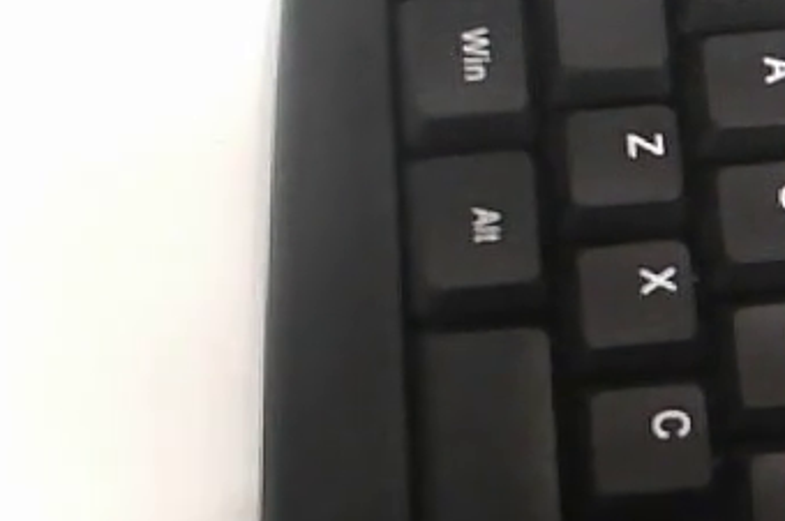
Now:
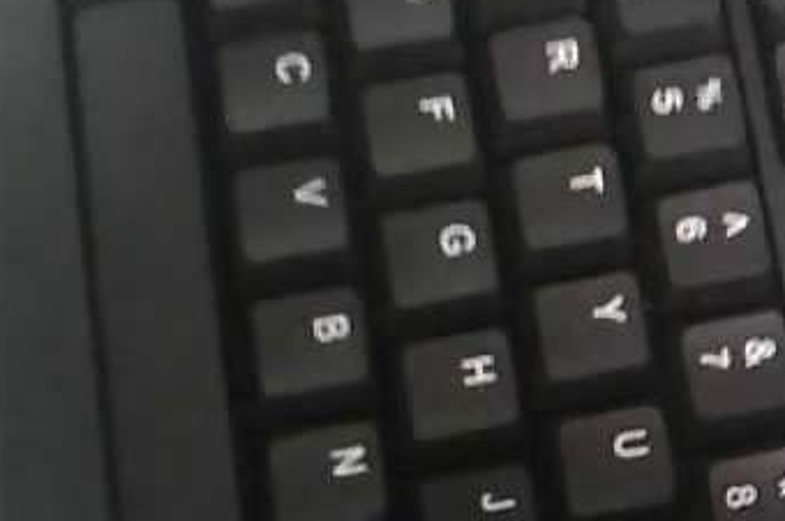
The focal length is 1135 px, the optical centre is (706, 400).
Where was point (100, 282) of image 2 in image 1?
out of view
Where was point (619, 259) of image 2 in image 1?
out of view
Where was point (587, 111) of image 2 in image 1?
out of view
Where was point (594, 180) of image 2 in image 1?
out of view
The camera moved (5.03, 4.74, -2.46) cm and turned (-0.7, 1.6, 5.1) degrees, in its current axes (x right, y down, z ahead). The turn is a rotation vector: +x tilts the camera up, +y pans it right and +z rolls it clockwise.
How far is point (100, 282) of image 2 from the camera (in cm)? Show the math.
In image 1: out of view, so can't triangulate
Estimated depth ≈ 15.7 cm
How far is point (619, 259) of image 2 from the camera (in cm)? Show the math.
In image 1: out of view, so can't triangulate
Estimated depth ≈ 15.9 cm
